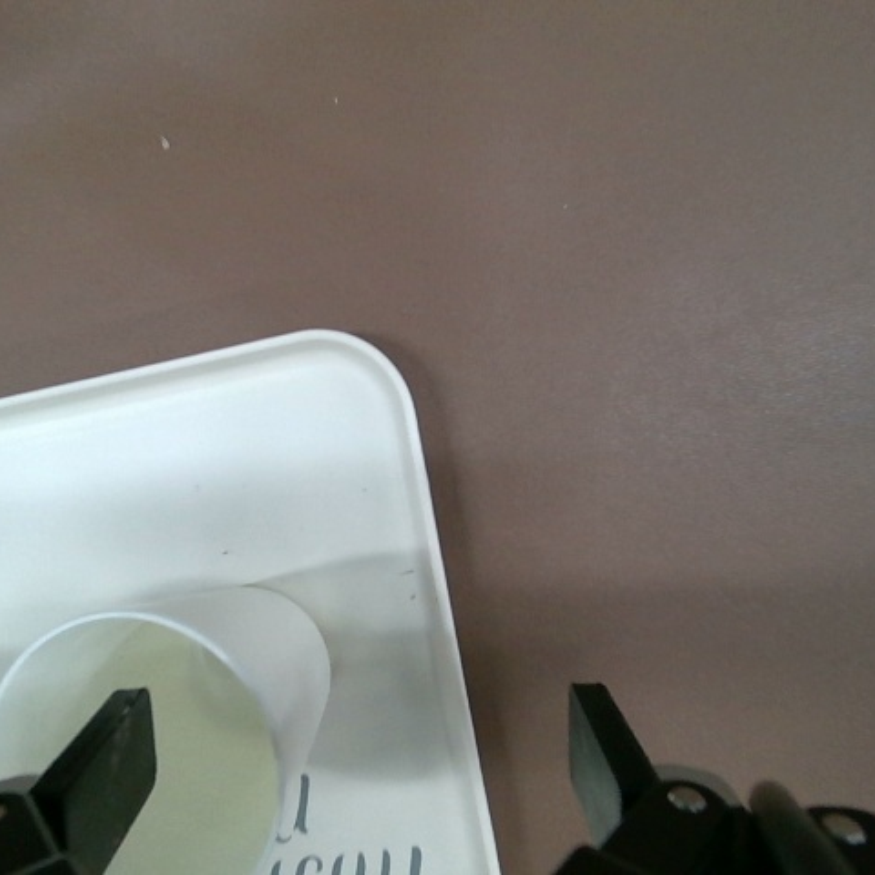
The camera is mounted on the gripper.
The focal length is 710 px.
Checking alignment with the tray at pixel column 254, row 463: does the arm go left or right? Should be left.
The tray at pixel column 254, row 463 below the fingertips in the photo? No.
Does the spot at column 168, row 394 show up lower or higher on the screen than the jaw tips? The spot at column 168, row 394 is higher in the shot.
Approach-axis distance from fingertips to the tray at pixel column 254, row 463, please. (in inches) Roughly 3.5 in ahead of the tips.
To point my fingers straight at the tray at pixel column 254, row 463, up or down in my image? Shift up, then it points at the tray at pixel column 254, row 463.
